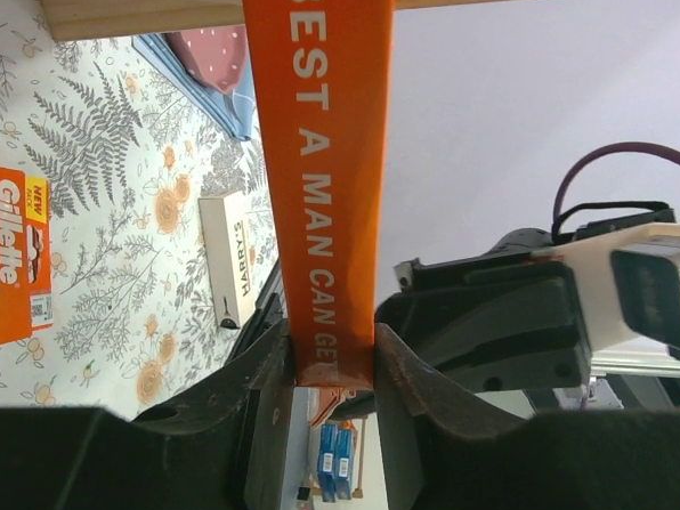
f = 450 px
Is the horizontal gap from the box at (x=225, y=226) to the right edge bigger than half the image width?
yes

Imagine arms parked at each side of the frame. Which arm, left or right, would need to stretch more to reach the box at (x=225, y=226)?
right

